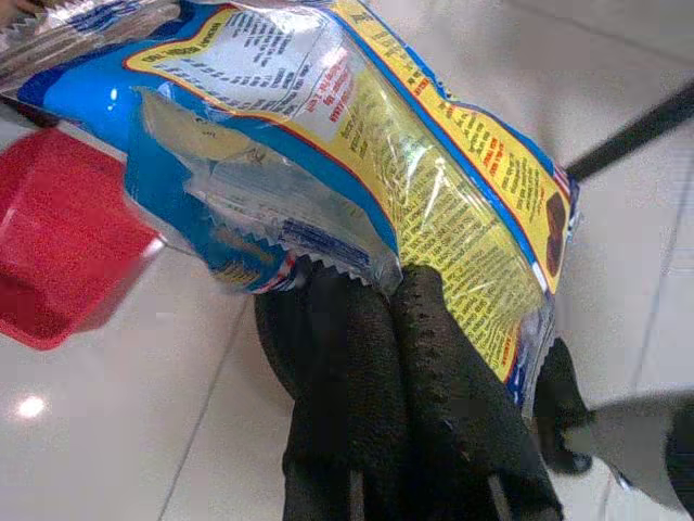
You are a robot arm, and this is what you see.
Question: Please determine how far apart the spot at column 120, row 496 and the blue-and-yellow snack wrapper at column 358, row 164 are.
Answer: 69.2 centimeters

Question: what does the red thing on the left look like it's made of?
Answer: it looks like plastic.

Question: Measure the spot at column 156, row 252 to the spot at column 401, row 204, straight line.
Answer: 59.5 centimeters

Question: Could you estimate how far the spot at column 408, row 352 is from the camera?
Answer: 6.8 centimeters

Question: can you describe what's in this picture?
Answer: a black gripper is in front of a crinkled blue and yellow packet covered in small print, above a pale tiled floor with a red container off to the left.

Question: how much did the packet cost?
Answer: i can't tell its price from the photo.

